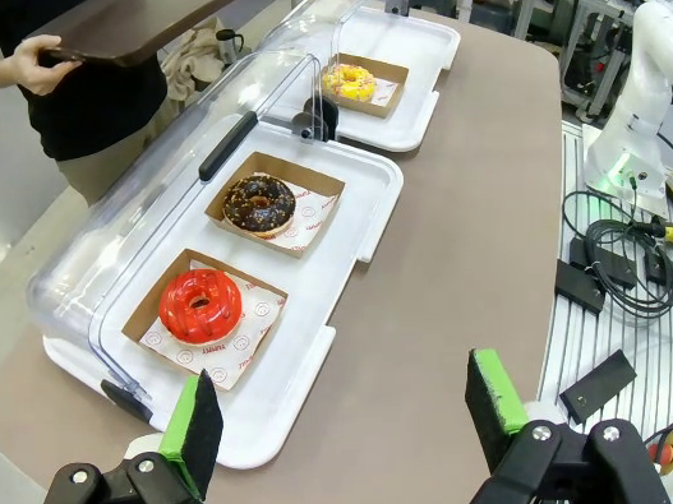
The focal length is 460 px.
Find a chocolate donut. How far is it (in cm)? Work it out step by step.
Location: (258, 204)
Edge pixels: (229, 188), (291, 219)
Size in the image = √((291 - 229)² + (219 - 188)²) = 69 px
Actual size ≈ 9.3 cm
Distance from the camera = focal length · actual size / size in the image = 460 · 9.3 / 69 = 62.0 cm
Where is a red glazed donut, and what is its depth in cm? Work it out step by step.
Location: (199, 309)
Edge pixels: (160, 307), (240, 307)
Size in the image = 240 - 160 = 80 px
Actual size ≈ 8.9 cm
Distance from the camera = focal length · actual size / size in the image = 460 · 8.9 / 80 = 51.2 cm
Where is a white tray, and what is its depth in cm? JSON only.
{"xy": [264, 402], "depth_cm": 45.6}
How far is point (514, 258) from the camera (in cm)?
57.5
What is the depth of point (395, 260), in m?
0.57
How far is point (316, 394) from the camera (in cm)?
46.6
